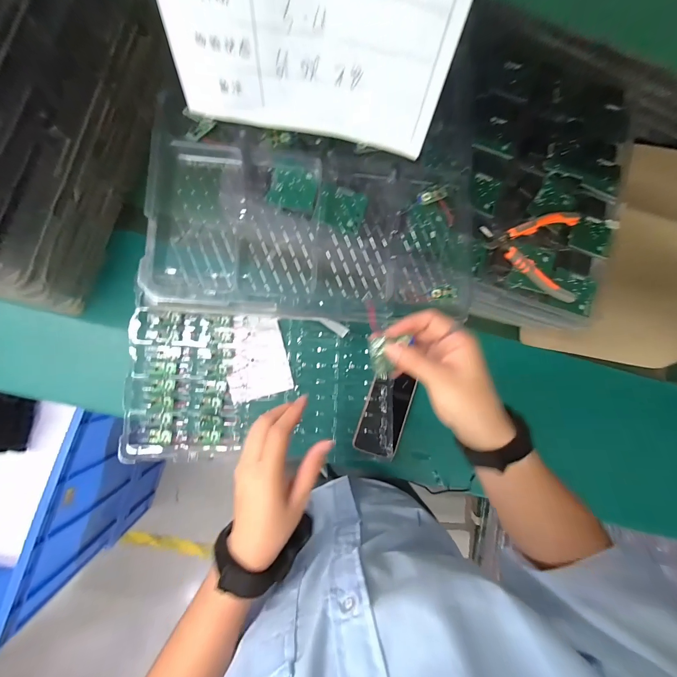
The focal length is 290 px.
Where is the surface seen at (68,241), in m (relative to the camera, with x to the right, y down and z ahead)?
(-0.384, -0.138, 0.417)

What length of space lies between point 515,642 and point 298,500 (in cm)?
16.8

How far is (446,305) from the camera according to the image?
380mm

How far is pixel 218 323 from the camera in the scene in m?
0.496

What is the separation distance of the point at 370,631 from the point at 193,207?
0.442 metres

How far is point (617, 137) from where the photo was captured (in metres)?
0.453

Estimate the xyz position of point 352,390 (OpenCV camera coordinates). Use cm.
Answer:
(2.5, 9.2, 51.6)

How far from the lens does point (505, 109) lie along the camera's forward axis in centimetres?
42.5

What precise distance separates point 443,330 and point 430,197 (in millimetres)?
228

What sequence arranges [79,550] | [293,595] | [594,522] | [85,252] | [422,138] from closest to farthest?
[422,138]
[293,595]
[594,522]
[85,252]
[79,550]

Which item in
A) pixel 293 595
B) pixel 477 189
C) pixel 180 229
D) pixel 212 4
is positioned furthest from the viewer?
pixel 477 189

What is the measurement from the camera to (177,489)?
1158 mm

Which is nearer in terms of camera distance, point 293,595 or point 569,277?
point 293,595

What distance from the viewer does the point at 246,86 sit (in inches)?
4.76

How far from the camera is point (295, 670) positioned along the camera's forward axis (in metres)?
0.181

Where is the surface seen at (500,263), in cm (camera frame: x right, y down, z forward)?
(22.5, -10.4, 40.7)

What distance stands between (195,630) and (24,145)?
0.556 meters

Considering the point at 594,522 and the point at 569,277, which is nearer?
the point at 594,522

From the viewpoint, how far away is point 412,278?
38.1 cm

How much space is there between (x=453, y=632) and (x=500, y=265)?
0.394 m

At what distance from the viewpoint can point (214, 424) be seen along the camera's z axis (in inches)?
18.85

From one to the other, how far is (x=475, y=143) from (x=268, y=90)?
40.9 centimetres

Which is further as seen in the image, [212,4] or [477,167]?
[477,167]
